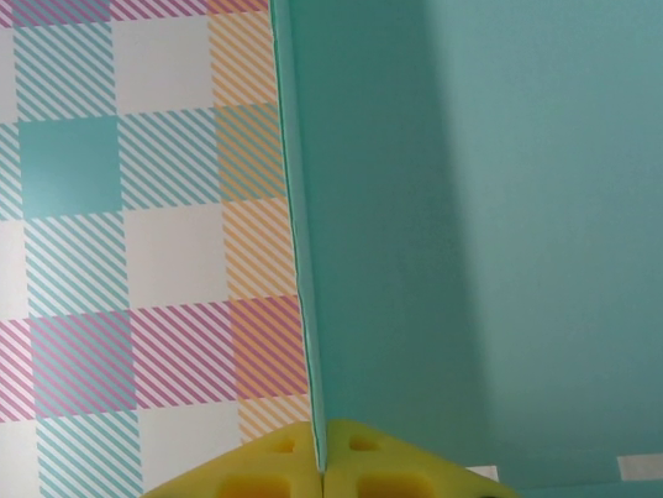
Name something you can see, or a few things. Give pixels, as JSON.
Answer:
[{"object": "paper box", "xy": [512, 215]}]

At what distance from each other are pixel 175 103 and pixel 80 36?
0.108 meters

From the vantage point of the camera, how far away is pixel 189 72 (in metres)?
0.442

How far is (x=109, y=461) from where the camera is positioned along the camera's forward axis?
410 mm

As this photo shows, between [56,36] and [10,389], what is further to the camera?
[56,36]

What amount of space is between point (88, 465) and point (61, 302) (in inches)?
5.69

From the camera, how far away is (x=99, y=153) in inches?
17.00

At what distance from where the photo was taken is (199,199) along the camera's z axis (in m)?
0.433

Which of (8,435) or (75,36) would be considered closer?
(8,435)

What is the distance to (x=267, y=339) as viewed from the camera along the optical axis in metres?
0.425

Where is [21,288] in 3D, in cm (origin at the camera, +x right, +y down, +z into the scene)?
(-27.5, 3.5, 41.9)

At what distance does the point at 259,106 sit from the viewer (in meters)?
0.442

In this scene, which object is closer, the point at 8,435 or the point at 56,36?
the point at 8,435

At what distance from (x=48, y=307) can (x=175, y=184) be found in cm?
15.6

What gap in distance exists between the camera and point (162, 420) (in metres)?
0.415

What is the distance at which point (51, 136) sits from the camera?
43.1 cm

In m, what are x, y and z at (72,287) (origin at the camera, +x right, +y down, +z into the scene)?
(-0.230, 0.034, 0.421)

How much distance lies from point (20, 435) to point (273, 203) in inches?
11.85
